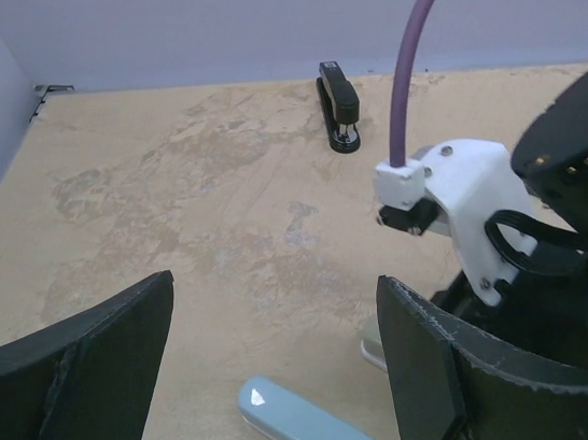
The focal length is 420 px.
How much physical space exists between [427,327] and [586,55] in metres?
0.721

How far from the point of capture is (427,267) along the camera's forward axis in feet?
1.290

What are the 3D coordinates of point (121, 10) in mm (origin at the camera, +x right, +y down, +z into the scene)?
(-231, -280, 554)

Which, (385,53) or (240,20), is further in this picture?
(385,53)

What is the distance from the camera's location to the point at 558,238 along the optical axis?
0.661 ft

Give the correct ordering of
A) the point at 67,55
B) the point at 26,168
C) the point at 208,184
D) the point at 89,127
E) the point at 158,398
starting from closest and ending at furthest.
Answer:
the point at 158,398 → the point at 208,184 → the point at 26,168 → the point at 89,127 → the point at 67,55

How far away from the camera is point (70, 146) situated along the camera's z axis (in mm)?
528

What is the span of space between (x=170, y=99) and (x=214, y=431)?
1.438 ft

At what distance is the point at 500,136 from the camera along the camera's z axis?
505 millimetres

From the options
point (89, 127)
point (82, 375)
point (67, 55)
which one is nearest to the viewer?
point (82, 375)

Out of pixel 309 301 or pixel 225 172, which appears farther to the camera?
pixel 225 172

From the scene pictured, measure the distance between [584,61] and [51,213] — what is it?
0.747 metres

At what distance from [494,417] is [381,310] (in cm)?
7.7

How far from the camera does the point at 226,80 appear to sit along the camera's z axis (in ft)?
2.028

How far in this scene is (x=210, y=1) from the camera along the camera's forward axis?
550mm

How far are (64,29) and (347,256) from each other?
1.646 feet

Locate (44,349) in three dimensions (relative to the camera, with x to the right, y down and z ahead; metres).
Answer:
(-0.048, 0.025, 0.080)

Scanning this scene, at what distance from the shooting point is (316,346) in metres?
0.350

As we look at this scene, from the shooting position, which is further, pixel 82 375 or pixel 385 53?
pixel 385 53

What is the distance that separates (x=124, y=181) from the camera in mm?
483

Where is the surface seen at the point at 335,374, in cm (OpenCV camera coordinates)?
(3.3, 12.4, 33.4)

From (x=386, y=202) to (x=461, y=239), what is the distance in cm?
4.0

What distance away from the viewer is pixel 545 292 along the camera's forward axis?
18.6cm
